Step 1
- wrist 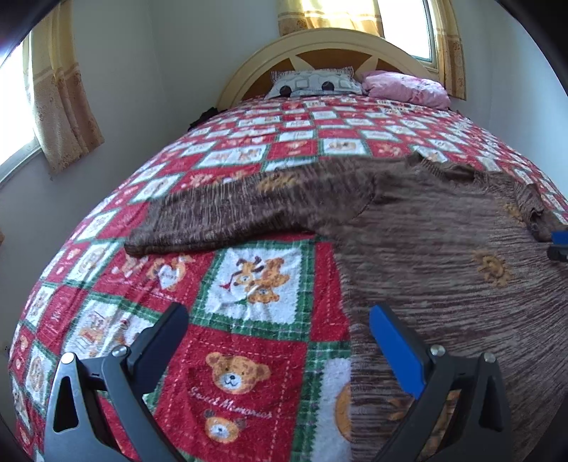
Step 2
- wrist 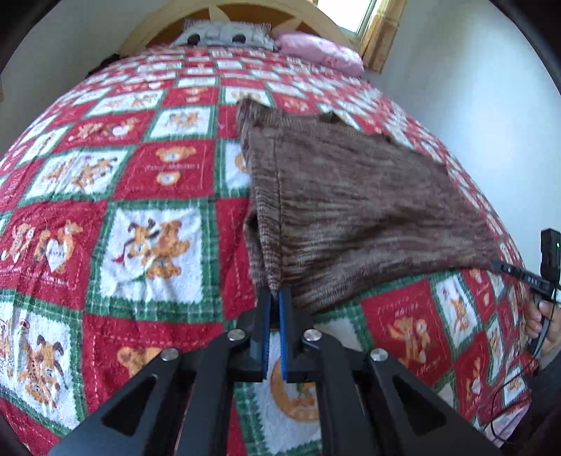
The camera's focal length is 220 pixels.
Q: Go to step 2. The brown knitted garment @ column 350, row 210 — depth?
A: 17.6 cm
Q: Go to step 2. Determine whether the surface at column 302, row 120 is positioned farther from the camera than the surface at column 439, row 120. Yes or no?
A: no
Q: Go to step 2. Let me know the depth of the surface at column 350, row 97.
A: 53.6 cm
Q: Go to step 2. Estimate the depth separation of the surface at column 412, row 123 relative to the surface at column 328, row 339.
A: 59.2 cm
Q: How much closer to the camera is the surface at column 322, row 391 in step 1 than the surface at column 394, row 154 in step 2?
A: 17.9 cm
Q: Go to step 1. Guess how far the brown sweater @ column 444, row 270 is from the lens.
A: 14.6 cm
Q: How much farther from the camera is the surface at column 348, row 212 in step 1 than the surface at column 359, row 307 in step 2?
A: 7.6 cm
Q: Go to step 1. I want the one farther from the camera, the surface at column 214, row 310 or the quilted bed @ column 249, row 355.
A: the surface at column 214, row 310
